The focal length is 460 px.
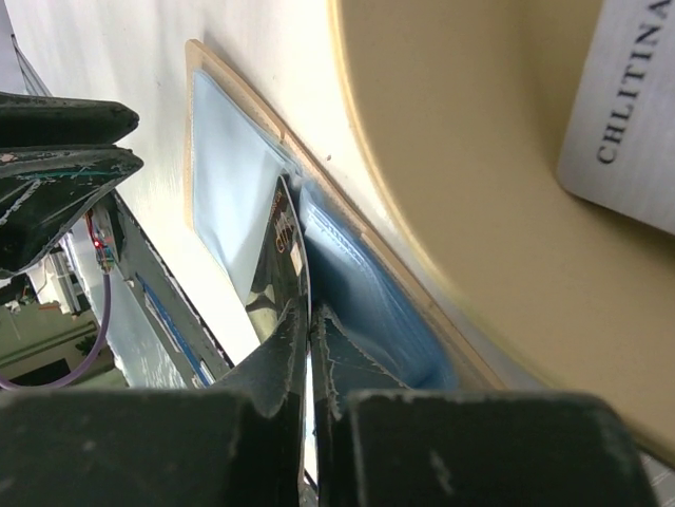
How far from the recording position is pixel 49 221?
18.7 cm

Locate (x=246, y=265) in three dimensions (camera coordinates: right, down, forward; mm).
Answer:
(-38, 5, 188)

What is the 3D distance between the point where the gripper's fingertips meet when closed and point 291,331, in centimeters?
3.9

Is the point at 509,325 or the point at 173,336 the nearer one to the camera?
the point at 509,325

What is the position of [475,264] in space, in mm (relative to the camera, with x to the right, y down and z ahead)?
(19, 2, 64)

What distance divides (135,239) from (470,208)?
35.8 centimetres

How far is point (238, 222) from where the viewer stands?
183mm

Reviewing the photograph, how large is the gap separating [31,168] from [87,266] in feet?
2.225

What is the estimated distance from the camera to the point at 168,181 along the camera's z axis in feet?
0.842

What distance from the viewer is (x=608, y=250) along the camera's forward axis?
6.5 cm

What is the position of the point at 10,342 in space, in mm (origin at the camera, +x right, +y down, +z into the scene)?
(-3178, 864, 4234)

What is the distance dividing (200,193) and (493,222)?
0.165 metres

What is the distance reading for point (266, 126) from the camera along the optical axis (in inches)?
5.81

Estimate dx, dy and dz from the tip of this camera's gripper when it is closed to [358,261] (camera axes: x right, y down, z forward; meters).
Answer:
(0.015, -0.015, -0.021)

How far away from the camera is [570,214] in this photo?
2.64 inches

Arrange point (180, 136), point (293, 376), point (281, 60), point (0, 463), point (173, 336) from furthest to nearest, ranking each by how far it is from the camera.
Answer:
point (173, 336) → point (180, 136) → point (281, 60) → point (293, 376) → point (0, 463)

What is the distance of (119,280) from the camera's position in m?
0.492

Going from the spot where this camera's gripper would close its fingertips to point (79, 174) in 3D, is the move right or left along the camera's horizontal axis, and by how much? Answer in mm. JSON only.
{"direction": "left", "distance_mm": 90}

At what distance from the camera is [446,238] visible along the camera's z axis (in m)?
0.064

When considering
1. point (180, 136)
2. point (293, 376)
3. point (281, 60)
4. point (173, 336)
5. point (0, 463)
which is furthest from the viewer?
point (173, 336)

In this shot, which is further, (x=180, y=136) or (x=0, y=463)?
(x=180, y=136)

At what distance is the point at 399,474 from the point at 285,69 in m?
0.125

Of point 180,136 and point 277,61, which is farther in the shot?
point 180,136

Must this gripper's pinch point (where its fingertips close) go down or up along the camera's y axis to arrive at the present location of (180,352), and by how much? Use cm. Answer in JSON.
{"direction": "down", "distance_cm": 6.1}

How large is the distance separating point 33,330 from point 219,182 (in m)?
5.207

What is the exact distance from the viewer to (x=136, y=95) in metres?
0.251

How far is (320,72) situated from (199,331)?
0.747ft
